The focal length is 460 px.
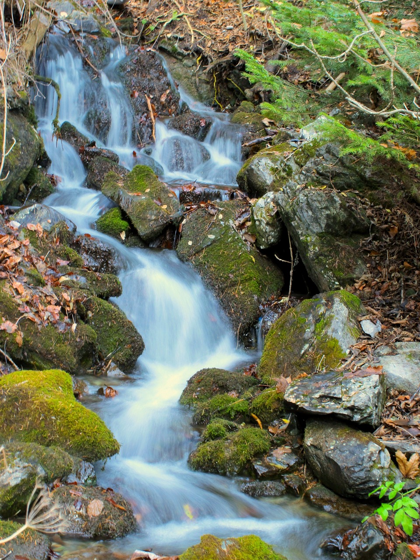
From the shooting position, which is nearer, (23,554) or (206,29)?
(23,554)

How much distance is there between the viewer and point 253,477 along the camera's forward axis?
4.07 m

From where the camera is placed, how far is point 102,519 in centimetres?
311

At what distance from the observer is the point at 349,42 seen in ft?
16.3

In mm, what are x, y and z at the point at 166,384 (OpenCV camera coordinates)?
(-559, 1353, 5910)

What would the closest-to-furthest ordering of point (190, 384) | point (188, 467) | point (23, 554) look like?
point (23, 554)
point (188, 467)
point (190, 384)

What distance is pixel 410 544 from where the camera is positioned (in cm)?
296

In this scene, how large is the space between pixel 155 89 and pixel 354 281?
30.9 ft

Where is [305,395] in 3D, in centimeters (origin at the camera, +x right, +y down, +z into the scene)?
(87, 106, 416)

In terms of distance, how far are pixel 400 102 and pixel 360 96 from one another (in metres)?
1.44

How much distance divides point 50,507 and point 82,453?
75 centimetres

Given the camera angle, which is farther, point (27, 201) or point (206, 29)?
point (206, 29)

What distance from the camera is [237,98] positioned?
47.6ft

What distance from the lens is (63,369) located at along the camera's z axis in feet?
17.3

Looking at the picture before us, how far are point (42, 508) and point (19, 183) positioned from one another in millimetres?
6538

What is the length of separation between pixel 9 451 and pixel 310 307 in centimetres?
366

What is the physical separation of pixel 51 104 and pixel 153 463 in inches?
382

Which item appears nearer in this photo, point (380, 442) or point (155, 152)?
point (380, 442)

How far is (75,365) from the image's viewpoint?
5375 millimetres

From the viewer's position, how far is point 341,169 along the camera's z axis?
6.45 metres

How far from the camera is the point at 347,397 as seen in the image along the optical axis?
13.1ft

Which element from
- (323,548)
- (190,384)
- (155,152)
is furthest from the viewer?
(155,152)

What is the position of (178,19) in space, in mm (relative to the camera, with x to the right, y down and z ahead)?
(-1076, -8820, 15461)
